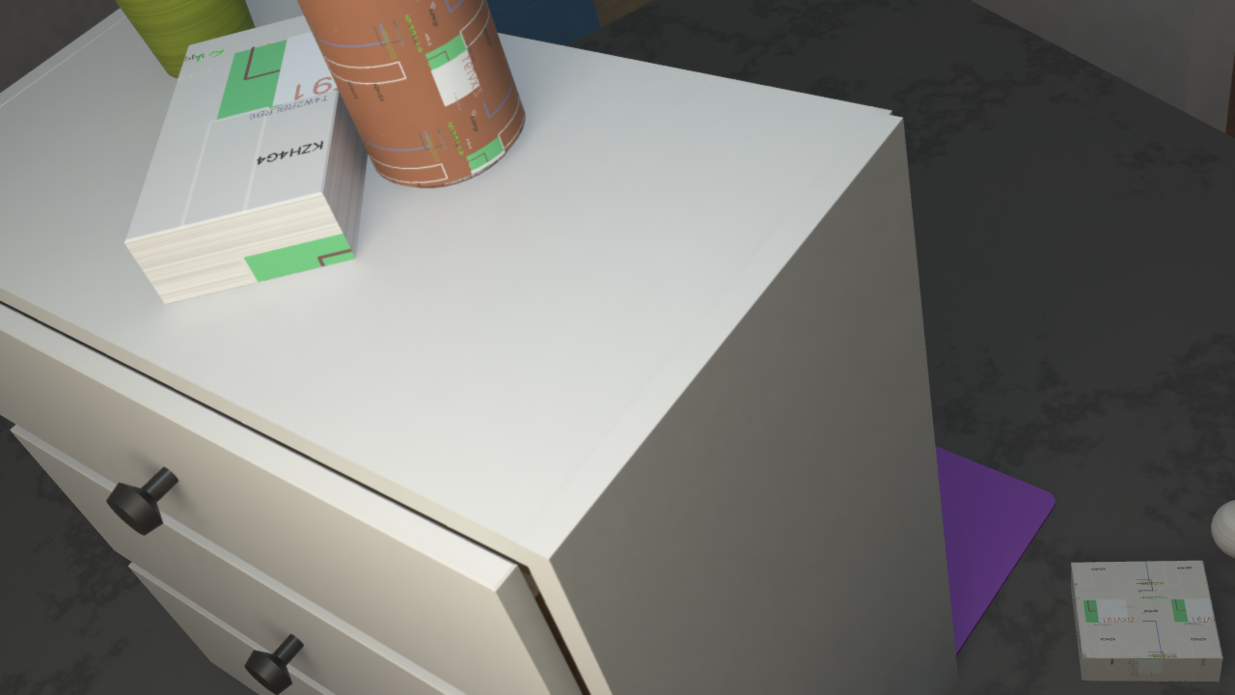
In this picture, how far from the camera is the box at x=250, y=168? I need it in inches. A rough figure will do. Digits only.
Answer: 21
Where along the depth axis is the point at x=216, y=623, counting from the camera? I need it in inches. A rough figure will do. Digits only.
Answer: 33
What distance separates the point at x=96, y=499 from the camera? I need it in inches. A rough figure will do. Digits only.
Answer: 30
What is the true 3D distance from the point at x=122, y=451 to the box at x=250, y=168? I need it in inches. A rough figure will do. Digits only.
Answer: 7
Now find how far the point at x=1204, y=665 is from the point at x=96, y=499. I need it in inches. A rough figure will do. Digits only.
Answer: 27
